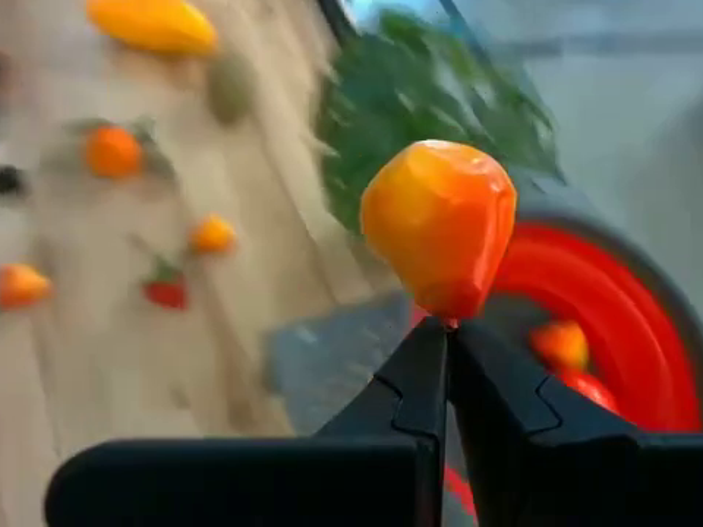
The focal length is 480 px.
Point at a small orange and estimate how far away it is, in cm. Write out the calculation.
Pixel: (113, 147)
Edges: (113, 126), (113, 177)
Apparent size = 177 - 126 = 51 px
Real size ~ 4.5 cm
Distance from the camera = focal length * real size / apparent size = 480 * 4.5 / 51 = 42.4 cm
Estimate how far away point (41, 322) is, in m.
0.366
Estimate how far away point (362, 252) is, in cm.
48.3
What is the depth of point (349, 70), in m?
0.329
